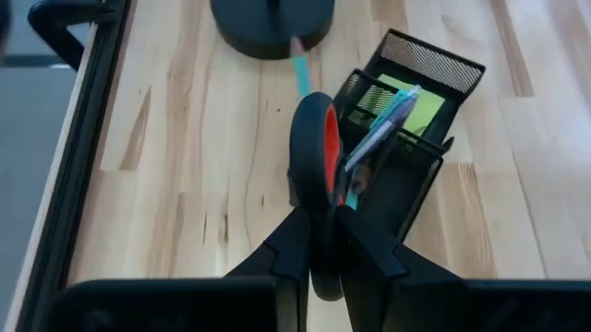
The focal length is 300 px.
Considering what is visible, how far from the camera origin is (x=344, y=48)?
353 mm

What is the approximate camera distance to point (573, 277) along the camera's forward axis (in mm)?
266

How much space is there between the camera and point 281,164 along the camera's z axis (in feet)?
1.006

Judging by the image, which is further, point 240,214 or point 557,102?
point 557,102

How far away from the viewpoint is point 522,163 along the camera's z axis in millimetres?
302

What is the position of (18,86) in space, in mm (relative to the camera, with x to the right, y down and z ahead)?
(-1202, -358, 1272)

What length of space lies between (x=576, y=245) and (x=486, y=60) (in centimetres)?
21.3

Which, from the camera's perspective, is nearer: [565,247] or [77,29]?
[565,247]

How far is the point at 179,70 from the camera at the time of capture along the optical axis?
0.346 metres

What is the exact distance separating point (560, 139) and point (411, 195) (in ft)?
0.588

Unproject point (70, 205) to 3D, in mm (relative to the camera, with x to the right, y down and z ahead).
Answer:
(-220, 35, 287)

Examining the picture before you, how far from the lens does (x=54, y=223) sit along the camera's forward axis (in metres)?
0.278

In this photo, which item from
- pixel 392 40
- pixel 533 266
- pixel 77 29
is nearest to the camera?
pixel 533 266

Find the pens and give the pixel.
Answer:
(383, 129)

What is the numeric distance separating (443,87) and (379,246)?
30.6 centimetres

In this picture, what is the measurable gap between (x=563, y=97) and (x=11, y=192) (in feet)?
5.215

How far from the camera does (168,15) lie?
373 mm

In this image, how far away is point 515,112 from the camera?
1.052 ft
